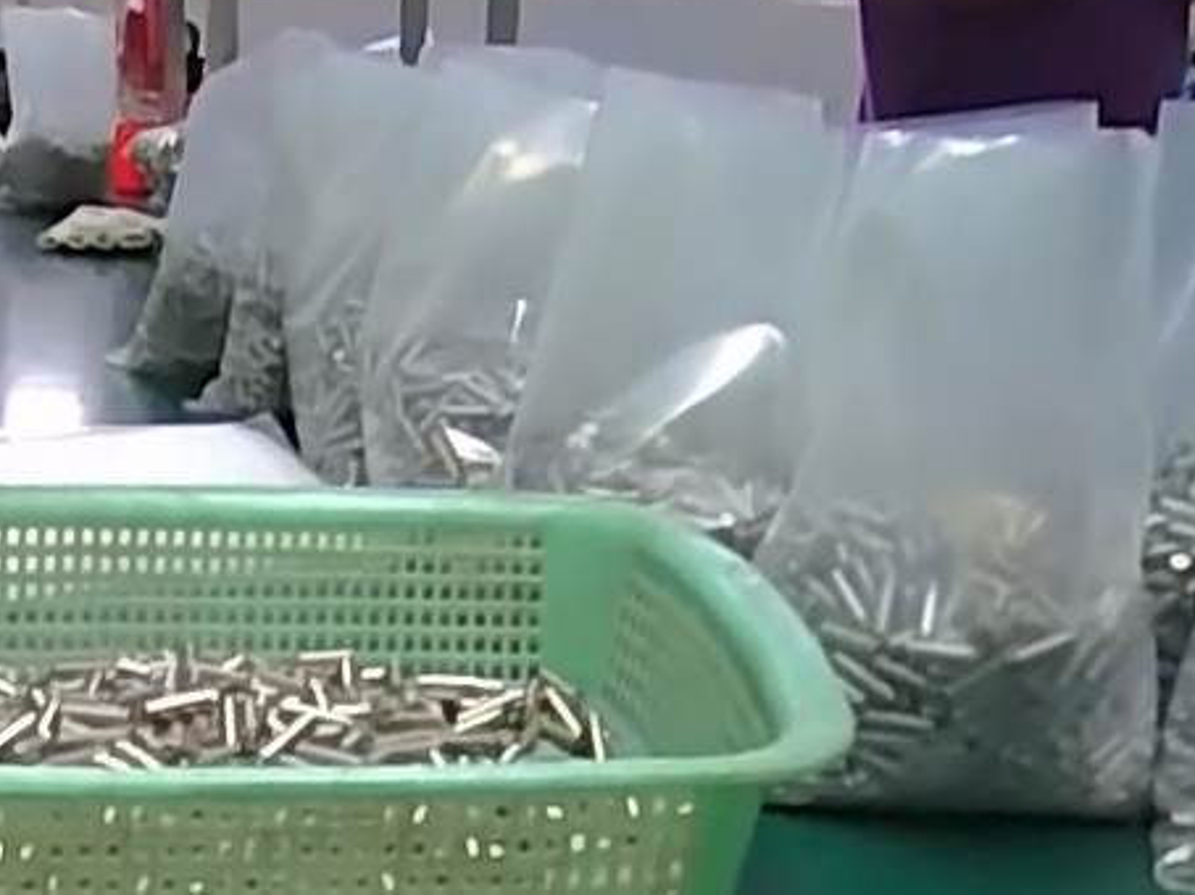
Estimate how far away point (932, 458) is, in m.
0.480
